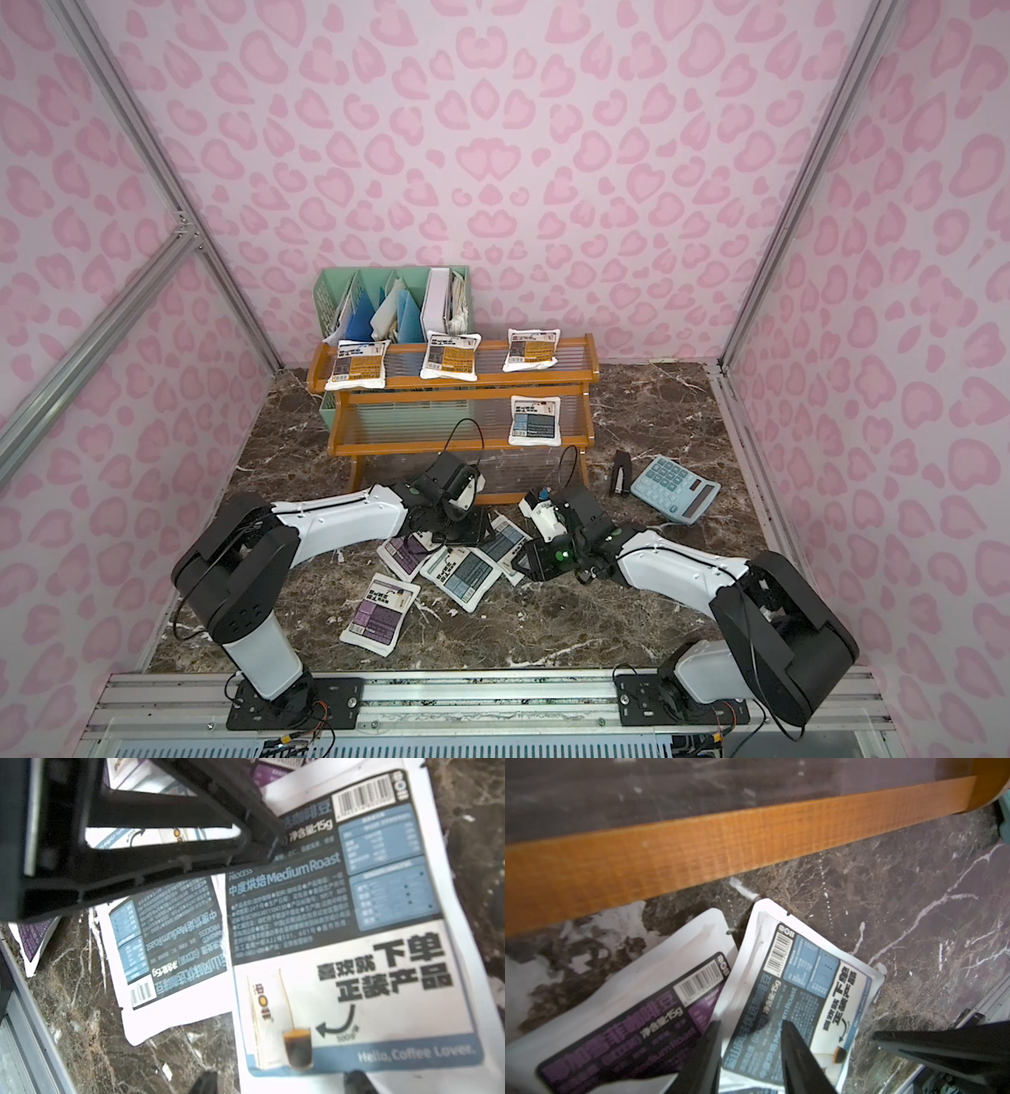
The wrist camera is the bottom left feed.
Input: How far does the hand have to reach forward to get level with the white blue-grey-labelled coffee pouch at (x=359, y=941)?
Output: 3.8cm
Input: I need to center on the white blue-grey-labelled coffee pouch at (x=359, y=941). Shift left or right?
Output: right
